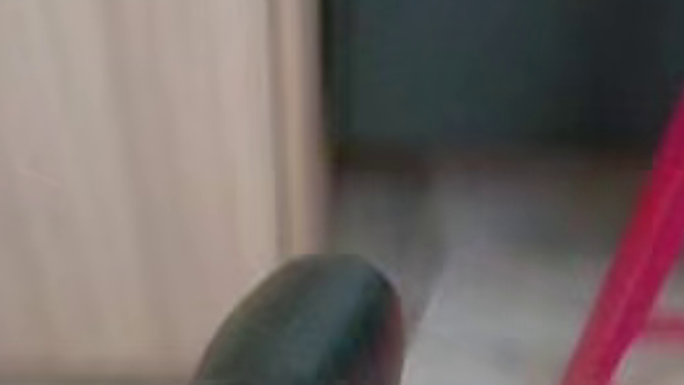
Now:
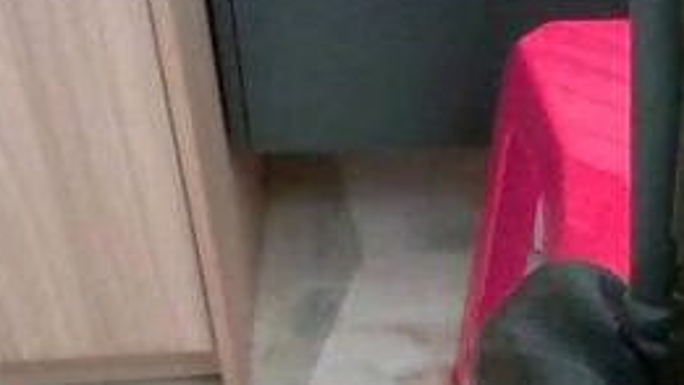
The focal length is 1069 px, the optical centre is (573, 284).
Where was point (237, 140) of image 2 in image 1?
[332, 125]
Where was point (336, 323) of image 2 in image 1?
[418, 334]
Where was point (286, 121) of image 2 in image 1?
[393, 109]
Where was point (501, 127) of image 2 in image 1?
[670, 159]
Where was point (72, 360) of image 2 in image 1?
[125, 369]
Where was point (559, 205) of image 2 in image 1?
out of view
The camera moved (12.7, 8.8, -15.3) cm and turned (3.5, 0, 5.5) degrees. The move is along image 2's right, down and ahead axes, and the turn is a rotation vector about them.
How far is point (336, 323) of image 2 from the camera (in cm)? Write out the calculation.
In image 1: (418, 334)
Lens distortion: small
Corrected for the turn = (418, 334) rotated by (-3.5, 0, -5.5) degrees = (426, 414)
Parallax in y = 414 − 323 = 91 px
Pixels from centre = 414 − 284 = 130 px
Depth = (focal length × move down − pixels from centre × move ahead) / parallax = (1069 × 8.8 − 130 × (-15.3)) / 91 = (9407.2 − (-1989)) / 91 = 11396.2 / 91 = 125.2 cm
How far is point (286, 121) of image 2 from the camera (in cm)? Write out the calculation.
In image 1: (393, 109)
Lens distortion: small
Corrected for the turn = (393, 109) rotated by (-3.5, 0, -5.5) degrees = (382, 193)
Parallax in x = 382 − 286 = 96 px
Pixels from centre = 382 − 573 = -191 px
Depth = (focal length × move right − pixels from centre × move ahead) / parallax = (1069 × 12.7 − (-191) × (-15.3)) / 96 = (13576.3 − 2922.3) / 96 = 10654 / 96 = 111.0 cm
